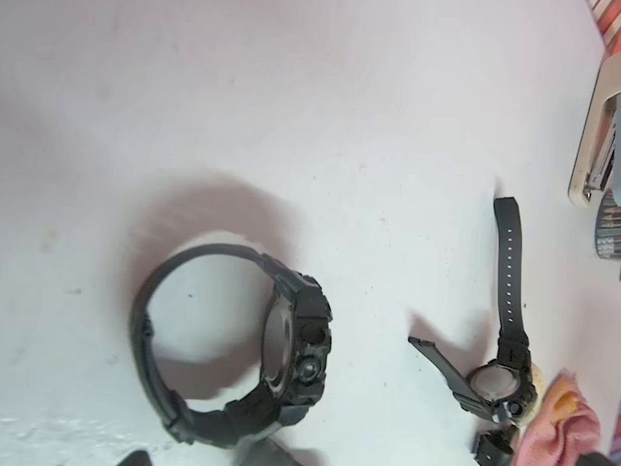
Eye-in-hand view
From this photo, how wide is the black watch at [296, 338]?
(A) 7.5 cm
(B) 4.5 cm
-> (A) 7.5 cm
